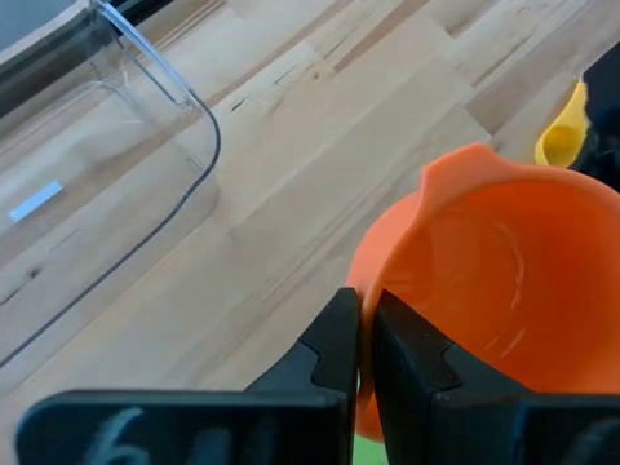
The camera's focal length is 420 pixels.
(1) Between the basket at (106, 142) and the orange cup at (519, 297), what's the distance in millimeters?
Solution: 317 millimetres
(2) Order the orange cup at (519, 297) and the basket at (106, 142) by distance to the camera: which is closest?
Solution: The orange cup
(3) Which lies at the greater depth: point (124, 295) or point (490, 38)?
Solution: Point (490, 38)
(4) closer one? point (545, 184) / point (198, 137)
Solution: Point (545, 184)
